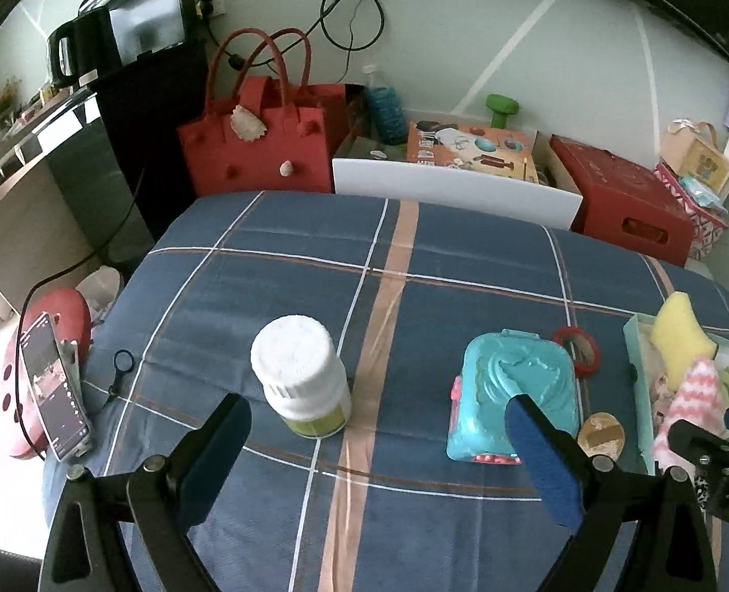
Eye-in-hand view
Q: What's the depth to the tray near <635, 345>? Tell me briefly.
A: From the lens, the tray near <635, 345> is about 24.6 centimetres away.
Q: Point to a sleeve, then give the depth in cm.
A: There isn't a sleeve in this view.
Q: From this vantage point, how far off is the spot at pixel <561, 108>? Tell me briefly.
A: From where the picture was taken, the spot at pixel <561, 108> is about 53.6 centimetres away.
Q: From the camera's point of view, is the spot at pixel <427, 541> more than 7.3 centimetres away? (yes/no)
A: yes
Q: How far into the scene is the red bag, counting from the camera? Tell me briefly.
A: Relative to the camera, the red bag sits at a depth of 47.0 centimetres.
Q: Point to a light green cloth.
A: This image doesn't seem to have a light green cloth in it.
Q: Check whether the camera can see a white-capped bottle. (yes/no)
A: yes
